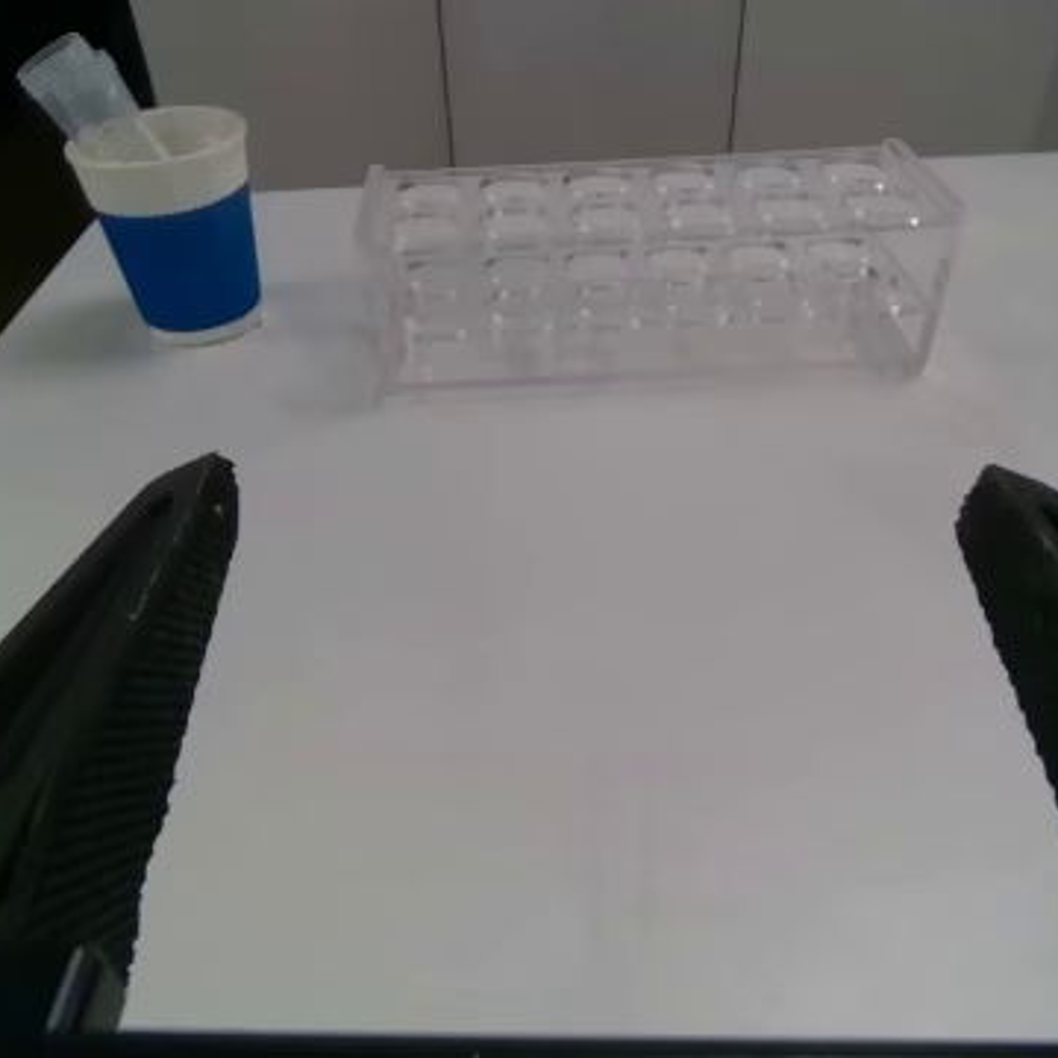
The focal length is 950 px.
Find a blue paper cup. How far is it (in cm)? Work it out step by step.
Pixel: (168, 204)
Endpoints: (144, 113), (237, 332)
Span in pixels = sqrt((237 - 144)**2 + (332 - 113)**2) = 238 px
Real span ~ 10.8 cm
Depth = focal length * real span / span in pixels = 950 * 10.8 / 238 = 43.1 cm
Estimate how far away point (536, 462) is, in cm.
37.5
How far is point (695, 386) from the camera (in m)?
0.41
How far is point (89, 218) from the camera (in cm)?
251.1
